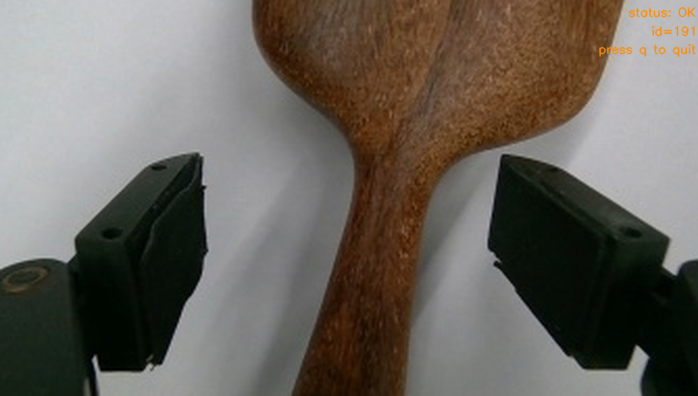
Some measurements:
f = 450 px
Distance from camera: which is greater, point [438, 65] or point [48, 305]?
point [438, 65]
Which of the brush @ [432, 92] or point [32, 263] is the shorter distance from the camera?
point [32, 263]
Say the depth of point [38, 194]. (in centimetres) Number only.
12.6
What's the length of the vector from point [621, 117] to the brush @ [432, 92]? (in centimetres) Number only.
7.5
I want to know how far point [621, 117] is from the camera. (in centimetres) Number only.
13.8
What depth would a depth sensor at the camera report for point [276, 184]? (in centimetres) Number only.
13.0
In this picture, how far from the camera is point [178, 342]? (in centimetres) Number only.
12.4
